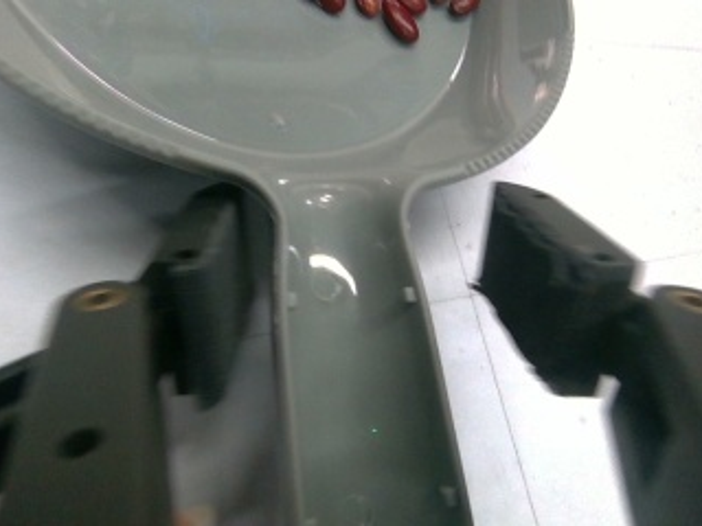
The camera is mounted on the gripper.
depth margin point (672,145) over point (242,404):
8.6 cm
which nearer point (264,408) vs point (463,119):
point (264,408)
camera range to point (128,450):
4.2 cm
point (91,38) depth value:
10.3 cm
